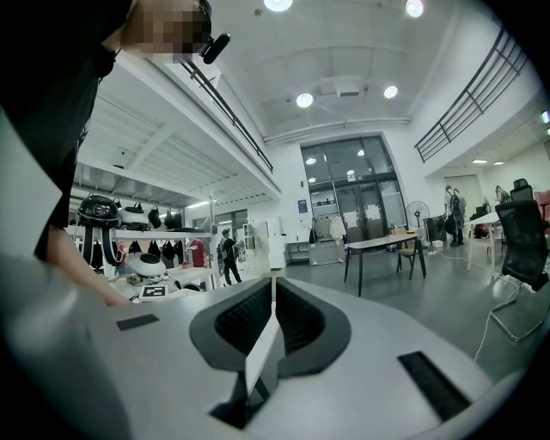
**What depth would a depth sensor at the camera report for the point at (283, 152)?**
About 15.6 ft

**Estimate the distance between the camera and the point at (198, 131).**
About 4.2 ft

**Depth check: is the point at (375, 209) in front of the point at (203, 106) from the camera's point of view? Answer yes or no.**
No

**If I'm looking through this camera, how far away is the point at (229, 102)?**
About 8.5 ft

